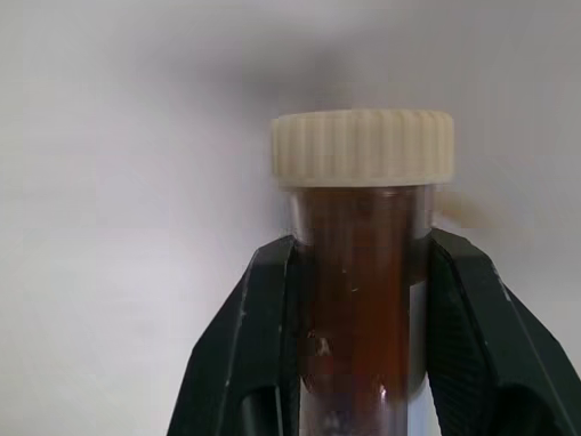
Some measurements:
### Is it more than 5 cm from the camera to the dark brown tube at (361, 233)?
Yes

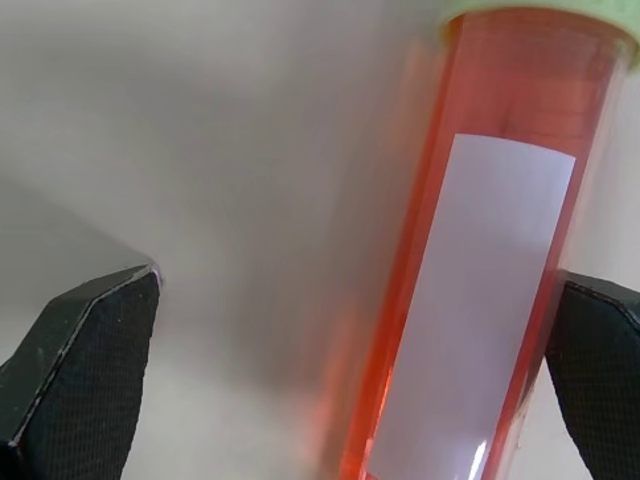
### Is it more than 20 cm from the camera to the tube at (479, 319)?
No

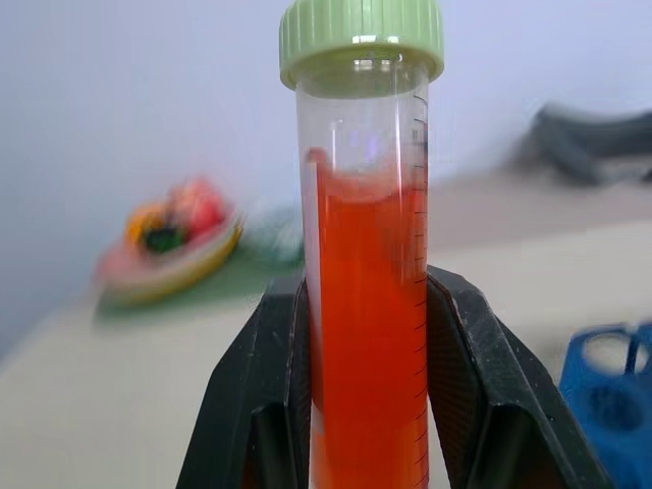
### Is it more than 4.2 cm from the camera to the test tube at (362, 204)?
Yes

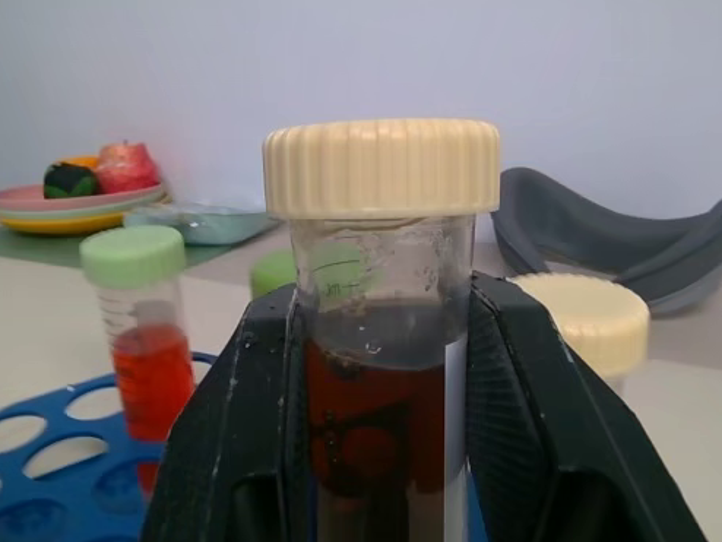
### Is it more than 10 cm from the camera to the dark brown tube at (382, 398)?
No

